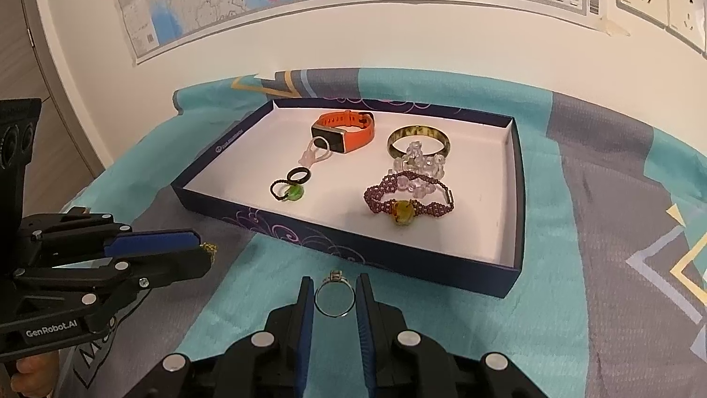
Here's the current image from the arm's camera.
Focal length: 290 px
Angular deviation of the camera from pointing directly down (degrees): 48
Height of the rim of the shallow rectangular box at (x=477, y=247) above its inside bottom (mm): 29
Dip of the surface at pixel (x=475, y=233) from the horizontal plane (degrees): 1
